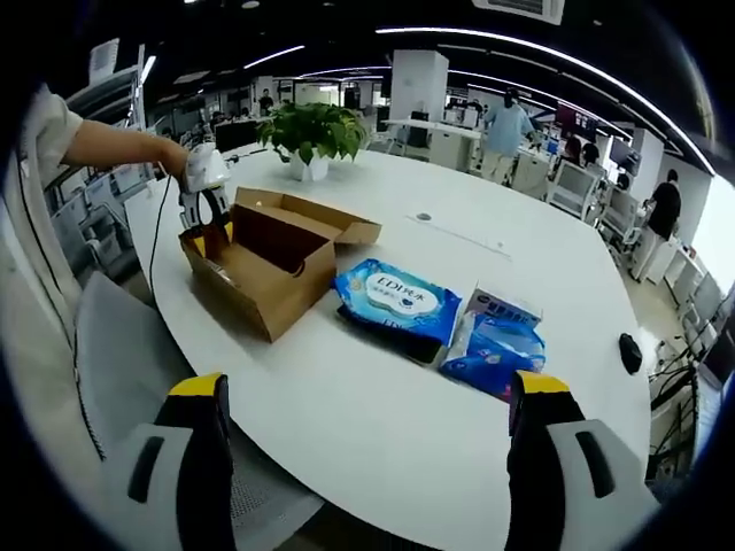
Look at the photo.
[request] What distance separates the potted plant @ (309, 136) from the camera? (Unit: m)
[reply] Roughly 0.664 meters.
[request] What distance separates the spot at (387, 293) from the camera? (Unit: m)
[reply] Roughly 0.339 meters.
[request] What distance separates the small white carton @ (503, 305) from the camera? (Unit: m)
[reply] Roughly 0.310 meters.
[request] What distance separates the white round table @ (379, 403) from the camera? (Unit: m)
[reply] Roughly 0.259 meters.
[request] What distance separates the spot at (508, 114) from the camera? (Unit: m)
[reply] Roughly 1.855 meters.
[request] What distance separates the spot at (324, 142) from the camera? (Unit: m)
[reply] Roughly 0.689 meters.
